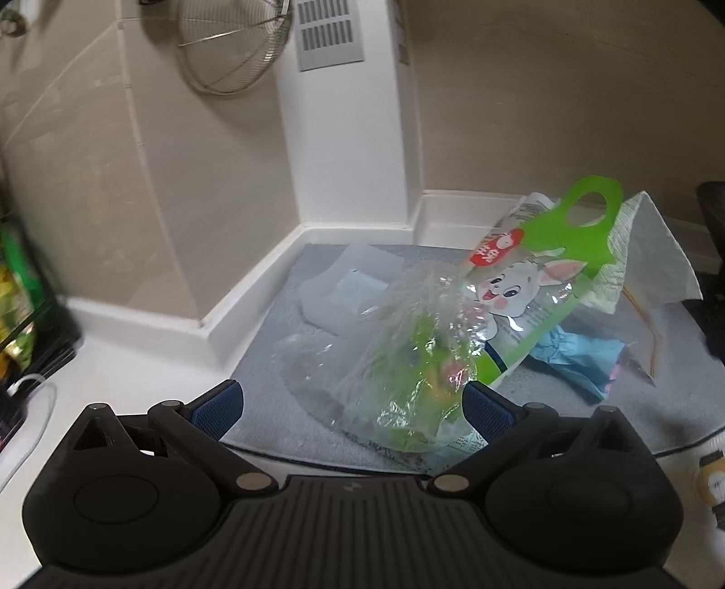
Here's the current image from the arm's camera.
### How far away does the spot at pixel (261, 431) sit from the point where this was shot in centimeters? Answer in JSON.
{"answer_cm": 23.7}

### grey mat visible? Answer in JSON.
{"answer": true}

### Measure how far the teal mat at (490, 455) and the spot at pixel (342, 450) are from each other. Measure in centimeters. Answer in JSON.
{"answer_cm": null}

### Compare the depth of the spot at pixel (519, 64) and the spot at pixel (145, 144); which is closer to the camera? Answer in JSON.
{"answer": "spot at pixel (145, 144)"}

